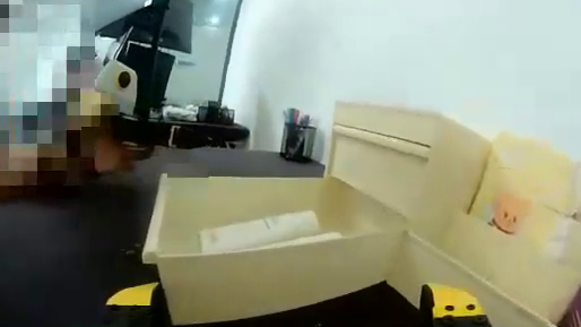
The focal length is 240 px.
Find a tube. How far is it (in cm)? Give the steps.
Position in the image: (259, 232)
Edge pixels: (201, 244), (318, 220)
Span in the image = √((318 − 201)² + (244 − 220)²) = 119 px
Actual span ≈ 11.2 cm
Distance = focal length × actual span ÷ span in the image = 240 × 11.2 ÷ 119 = 22.6 cm
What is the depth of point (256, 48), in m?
1.317
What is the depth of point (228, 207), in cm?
22.7
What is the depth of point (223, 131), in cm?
127.3
